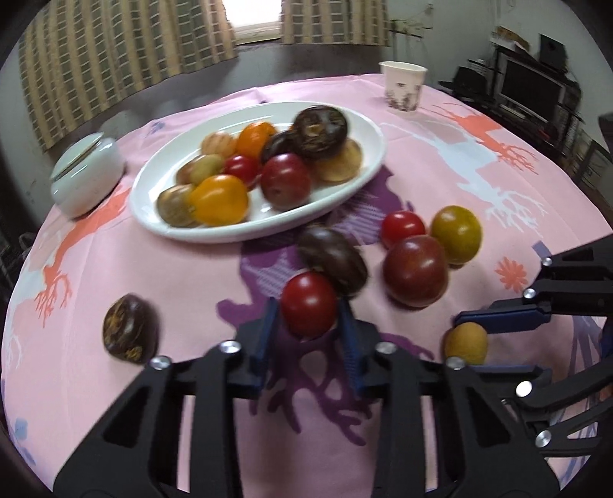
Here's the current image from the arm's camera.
Q: Say the depth of the small red tomato located at <309, 304>. (Unit: meters)
Write absent for anything that's not in the picture.
A: 0.108 m
Q: Find a dark purple fruit. Give the pixel, then the depth in meters. Write absent for anything that's not in the picture.
A: <332, 259>, 0.110 m
